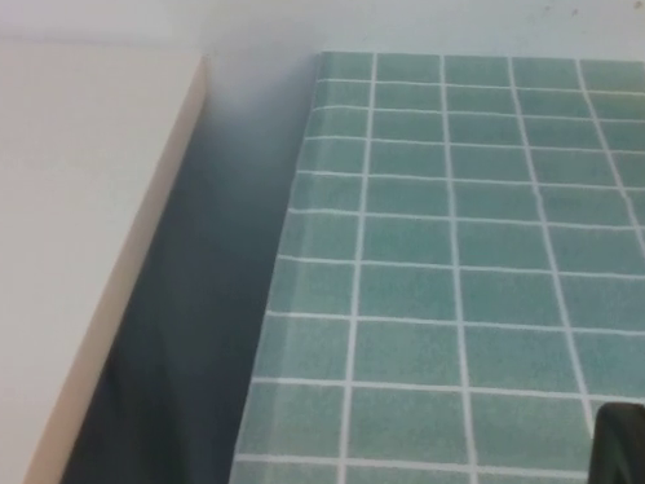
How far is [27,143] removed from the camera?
531mm

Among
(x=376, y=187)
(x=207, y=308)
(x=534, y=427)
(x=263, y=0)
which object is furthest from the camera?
(x=207, y=308)

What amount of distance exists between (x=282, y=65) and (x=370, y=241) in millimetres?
267

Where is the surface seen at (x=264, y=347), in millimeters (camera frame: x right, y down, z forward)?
(-27, 49, 362)

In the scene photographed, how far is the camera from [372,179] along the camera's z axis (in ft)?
1.594

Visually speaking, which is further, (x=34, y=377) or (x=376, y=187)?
(x=376, y=187)

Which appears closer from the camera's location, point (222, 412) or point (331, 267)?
point (331, 267)

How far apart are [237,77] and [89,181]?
20.4cm

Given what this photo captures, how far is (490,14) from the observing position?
614 millimetres

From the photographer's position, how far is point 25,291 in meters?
0.409

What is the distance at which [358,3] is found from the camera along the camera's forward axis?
2.015ft

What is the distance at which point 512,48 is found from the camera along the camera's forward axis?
629 mm

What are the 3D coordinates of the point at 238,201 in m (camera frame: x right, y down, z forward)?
(-0.078, -0.038, 0.730)

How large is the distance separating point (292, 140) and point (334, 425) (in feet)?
1.314

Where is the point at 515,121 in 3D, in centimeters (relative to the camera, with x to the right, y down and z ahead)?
(13.6, -8.6, 55.1)

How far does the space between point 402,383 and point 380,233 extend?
0.115 meters

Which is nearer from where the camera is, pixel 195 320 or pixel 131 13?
pixel 131 13

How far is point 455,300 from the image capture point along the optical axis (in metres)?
0.391

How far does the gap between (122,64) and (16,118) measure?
0.109 metres

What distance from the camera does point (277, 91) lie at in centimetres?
66.2

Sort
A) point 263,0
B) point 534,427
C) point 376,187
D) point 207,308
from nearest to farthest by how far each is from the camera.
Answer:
point 534,427 < point 376,187 < point 263,0 < point 207,308

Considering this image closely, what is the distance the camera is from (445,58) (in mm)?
634

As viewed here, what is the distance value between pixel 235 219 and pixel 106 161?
237mm
